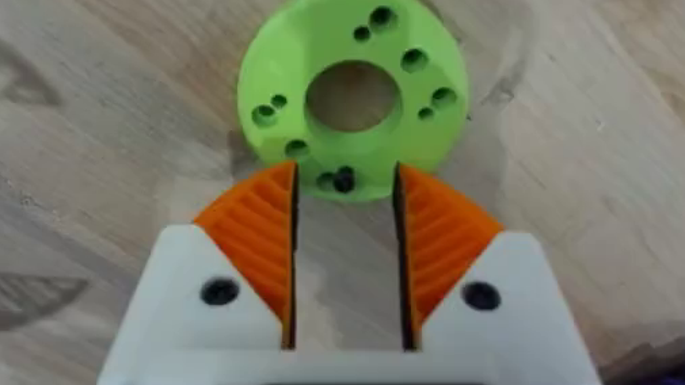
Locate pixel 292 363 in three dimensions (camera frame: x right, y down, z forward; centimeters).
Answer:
(-1.0, 3.5, 10.2)

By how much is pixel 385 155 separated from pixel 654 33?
116 millimetres

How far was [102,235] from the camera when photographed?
24.0cm

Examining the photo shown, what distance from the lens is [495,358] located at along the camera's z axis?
105mm

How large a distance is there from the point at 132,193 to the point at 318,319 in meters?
0.117

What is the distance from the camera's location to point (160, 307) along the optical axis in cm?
11.5

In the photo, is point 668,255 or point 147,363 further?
point 668,255

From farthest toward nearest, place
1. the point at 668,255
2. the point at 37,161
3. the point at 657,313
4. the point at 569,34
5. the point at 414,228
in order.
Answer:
the point at 657,313, the point at 668,255, the point at 37,161, the point at 569,34, the point at 414,228

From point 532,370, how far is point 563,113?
14.0 cm

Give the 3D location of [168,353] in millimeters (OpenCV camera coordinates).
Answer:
(-36, 33, 104)

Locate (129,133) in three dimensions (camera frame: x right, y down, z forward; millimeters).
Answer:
(-91, -25, 211)

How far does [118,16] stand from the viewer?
185 millimetres

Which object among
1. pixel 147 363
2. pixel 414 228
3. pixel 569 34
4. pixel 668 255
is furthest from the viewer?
pixel 668 255

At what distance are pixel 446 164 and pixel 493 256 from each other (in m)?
0.098

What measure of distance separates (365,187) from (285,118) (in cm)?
5.0

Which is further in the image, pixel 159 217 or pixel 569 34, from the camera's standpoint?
pixel 159 217

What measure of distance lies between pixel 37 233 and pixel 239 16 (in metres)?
0.148

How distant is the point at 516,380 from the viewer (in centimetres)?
10.1

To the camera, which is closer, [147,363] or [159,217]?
[147,363]

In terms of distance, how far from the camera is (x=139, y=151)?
0.216m

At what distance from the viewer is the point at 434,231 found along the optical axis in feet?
0.478

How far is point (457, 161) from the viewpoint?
0.731 ft

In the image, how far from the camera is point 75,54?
19.2cm
